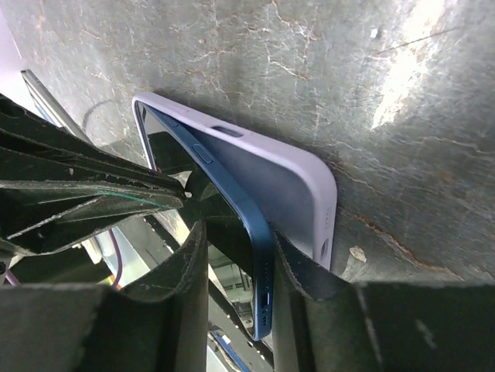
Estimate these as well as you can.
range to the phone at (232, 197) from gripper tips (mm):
37
